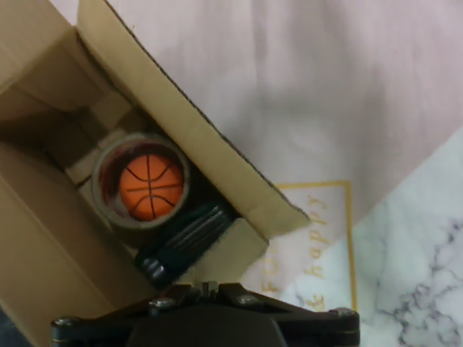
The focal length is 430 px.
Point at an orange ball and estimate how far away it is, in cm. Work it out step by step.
Pixel: (150, 188)
Endpoints: (150, 154), (150, 220)
Apparent size = 220 - 154 = 66 px
Physical size: about 5.7 cm
Depth = focal length * physical size / apparent size = 430 * 5.7 / 66 = 37.1 cm
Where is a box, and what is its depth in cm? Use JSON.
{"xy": [46, 86], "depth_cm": 33.7}
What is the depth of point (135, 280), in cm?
37.1
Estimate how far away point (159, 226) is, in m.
0.376
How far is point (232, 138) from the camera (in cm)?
43.6
